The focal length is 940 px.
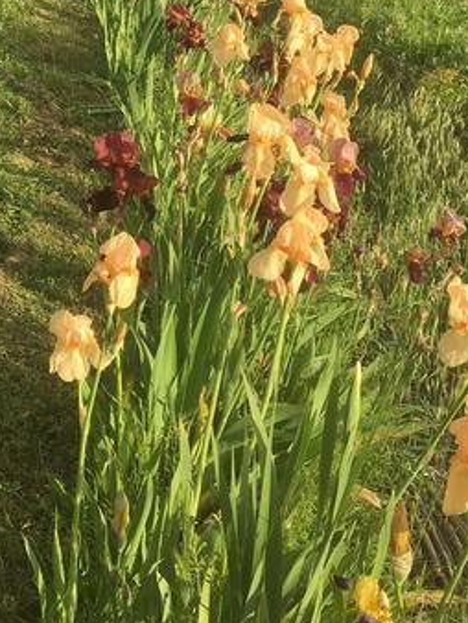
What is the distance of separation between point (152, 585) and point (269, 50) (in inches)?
66.8

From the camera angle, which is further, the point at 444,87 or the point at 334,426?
the point at 444,87

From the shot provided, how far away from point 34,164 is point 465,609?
2924 millimetres

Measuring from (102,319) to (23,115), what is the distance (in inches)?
95.3

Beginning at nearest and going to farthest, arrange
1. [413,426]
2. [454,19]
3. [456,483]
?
[456,483]
[413,426]
[454,19]

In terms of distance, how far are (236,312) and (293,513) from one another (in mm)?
517

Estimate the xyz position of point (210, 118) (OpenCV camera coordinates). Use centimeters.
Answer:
(-7, -58, 281)

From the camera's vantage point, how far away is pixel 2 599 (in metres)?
2.16

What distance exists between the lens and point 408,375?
3.15 m

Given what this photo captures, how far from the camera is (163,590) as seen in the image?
182 cm

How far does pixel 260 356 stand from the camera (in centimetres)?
238

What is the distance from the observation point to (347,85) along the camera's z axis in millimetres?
6924

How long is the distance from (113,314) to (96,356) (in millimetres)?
96

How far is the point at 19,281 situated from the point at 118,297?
1854 millimetres

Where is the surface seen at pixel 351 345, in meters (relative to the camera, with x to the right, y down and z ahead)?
(0.32, 0.09, 2.71)

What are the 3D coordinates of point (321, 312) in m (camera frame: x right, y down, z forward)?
(0.26, 0.00, 2.89)

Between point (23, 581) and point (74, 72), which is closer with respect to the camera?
point (23, 581)

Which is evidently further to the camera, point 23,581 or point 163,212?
point 163,212

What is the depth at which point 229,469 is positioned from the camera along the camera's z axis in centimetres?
232

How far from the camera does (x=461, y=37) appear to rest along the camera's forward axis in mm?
8505

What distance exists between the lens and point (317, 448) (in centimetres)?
226

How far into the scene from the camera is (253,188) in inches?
83.5

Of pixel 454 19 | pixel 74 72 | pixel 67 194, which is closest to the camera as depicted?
pixel 67 194
